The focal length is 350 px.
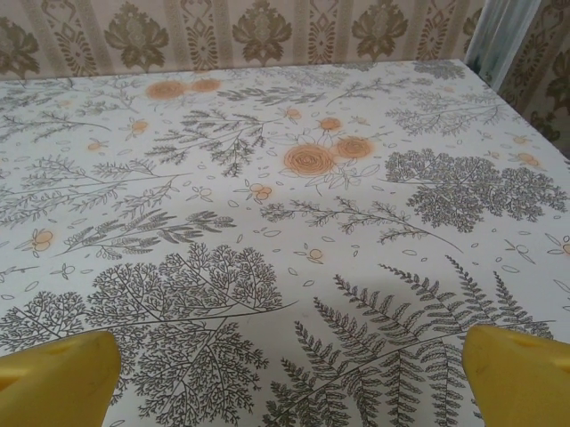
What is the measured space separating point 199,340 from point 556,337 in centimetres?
18.7

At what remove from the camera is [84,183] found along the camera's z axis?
0.259 metres

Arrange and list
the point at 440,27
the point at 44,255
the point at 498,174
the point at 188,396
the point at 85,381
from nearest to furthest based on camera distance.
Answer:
the point at 85,381
the point at 188,396
the point at 44,255
the point at 498,174
the point at 440,27

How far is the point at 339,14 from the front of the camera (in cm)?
40.2

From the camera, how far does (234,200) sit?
9.79 inches

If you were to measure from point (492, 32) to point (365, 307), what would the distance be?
0.414 metres

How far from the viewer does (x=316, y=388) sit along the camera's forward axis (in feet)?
0.538

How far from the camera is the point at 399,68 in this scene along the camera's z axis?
15.61 inches

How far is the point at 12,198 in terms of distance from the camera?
24.7 centimetres

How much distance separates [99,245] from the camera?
0.722 feet

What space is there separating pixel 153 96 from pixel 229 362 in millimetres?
281

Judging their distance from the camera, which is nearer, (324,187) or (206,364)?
(206,364)

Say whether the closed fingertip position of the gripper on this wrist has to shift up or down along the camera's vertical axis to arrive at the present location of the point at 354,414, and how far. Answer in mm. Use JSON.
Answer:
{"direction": "down", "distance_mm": 56}

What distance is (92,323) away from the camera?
184 millimetres

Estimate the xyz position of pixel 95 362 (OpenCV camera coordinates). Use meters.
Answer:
(-0.046, 0.036, 0.083)

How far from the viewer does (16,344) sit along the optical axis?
6.92 inches

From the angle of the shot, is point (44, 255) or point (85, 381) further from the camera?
point (44, 255)

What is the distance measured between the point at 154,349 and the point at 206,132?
0.191 metres

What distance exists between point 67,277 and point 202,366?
101 millimetres

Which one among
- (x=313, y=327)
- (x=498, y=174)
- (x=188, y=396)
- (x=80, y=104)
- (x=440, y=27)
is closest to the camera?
(x=188, y=396)

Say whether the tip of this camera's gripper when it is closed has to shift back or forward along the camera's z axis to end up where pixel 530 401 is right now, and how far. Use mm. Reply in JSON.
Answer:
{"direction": "back", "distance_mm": 23}

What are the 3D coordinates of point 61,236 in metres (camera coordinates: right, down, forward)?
(-0.147, 0.015, 0.224)

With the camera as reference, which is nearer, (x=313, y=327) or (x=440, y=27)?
(x=313, y=327)

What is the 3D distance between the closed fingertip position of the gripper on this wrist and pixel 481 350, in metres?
0.048

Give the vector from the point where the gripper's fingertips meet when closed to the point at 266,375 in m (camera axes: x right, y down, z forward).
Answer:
(-0.011, 0.043, 0.074)

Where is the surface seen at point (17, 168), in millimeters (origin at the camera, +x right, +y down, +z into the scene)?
(-212, -35, 270)

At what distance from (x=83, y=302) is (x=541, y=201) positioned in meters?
0.312
